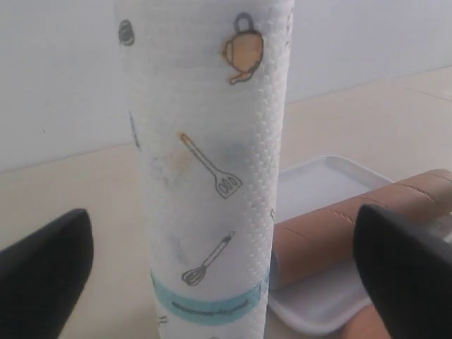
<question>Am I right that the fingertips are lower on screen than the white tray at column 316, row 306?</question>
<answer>no</answer>
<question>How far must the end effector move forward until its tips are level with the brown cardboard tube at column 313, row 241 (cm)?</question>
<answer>14.7cm</answer>
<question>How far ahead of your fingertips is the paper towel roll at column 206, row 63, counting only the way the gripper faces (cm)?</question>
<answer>3.8cm</answer>
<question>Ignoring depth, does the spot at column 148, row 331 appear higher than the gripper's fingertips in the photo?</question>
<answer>no</answer>
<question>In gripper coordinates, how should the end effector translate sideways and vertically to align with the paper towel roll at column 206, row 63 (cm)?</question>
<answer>left 0.9cm; up 5.7cm</answer>
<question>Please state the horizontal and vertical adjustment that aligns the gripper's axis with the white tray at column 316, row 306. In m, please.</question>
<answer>right 0.073m; down 0.146m</answer>
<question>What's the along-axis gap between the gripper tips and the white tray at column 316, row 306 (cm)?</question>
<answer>12.4cm</answer>
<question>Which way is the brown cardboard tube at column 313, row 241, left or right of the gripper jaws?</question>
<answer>right</answer>
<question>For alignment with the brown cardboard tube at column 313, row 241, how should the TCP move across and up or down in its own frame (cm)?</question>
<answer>right 7.3cm; down 10.0cm</answer>
